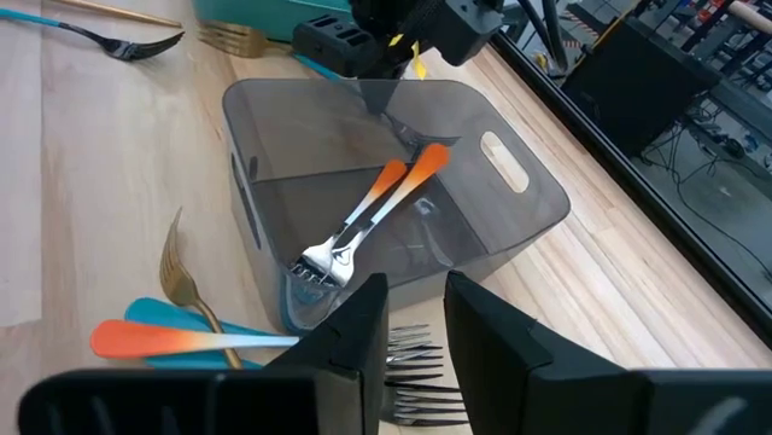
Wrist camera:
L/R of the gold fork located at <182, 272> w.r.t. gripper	left
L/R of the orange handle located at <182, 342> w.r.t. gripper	left
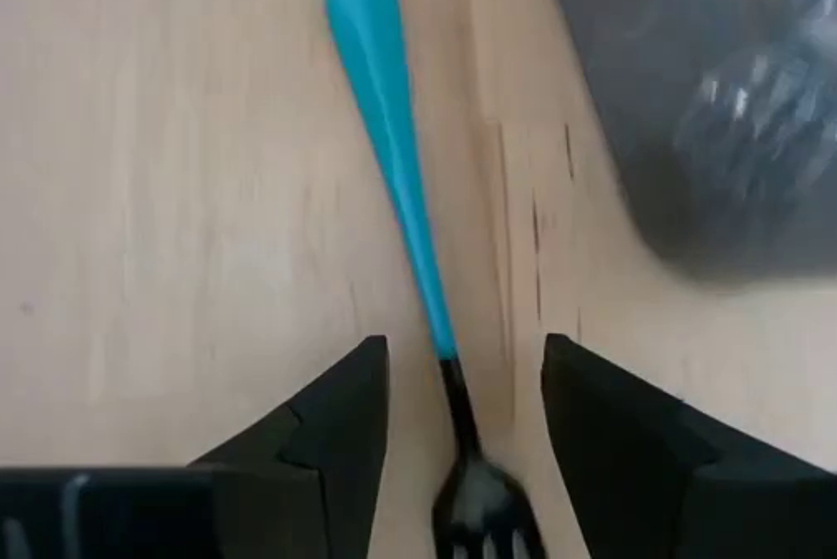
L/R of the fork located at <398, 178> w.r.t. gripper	left
